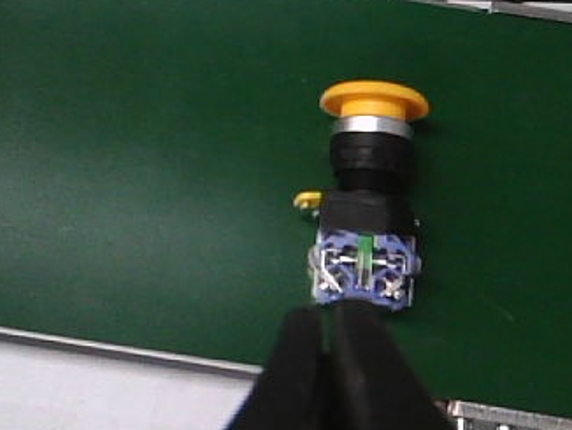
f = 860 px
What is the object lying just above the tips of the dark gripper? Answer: A mushroom-head push button switch
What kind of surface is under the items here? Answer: A smooth dark green surface, like a conveyor belt
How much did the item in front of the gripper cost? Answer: I can't tell its price from the photo.
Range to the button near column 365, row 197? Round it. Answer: 0.29m
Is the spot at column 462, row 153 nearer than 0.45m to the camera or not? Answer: yes
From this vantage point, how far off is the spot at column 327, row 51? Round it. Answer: 0.32m
